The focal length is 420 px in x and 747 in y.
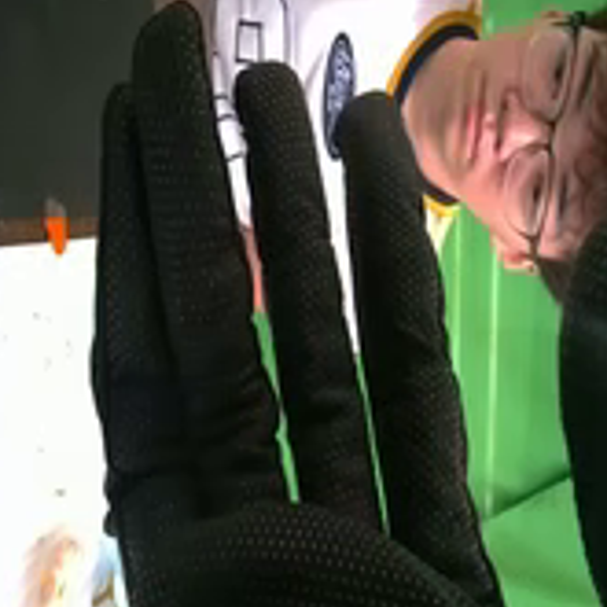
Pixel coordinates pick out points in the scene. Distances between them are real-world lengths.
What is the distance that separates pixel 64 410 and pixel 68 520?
0.128 feet

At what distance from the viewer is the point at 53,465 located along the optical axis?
9.48 inches

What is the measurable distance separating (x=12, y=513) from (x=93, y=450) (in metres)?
0.06

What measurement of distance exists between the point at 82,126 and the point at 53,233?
0.05 metres

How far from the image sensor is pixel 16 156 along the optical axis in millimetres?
216

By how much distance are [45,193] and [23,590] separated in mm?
124

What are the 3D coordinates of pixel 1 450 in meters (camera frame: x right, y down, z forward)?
(-0.154, 0.042, 0.209)

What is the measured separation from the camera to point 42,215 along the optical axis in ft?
0.77

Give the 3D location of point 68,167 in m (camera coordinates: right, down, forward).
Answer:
(-0.143, -0.046, 0.252)

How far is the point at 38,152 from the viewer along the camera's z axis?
230mm

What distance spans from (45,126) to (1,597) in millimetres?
144

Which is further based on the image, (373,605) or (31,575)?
(31,575)

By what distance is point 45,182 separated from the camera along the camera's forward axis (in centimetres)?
23.5

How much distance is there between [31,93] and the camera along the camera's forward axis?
225mm

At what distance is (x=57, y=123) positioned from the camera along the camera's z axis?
244mm

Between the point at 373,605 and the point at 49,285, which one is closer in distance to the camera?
the point at 373,605

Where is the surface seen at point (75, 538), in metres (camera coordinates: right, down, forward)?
(-0.144, 0.084, 0.257)

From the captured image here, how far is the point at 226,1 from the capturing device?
510 mm

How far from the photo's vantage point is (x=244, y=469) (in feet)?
0.27

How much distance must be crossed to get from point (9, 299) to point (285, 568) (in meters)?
0.21
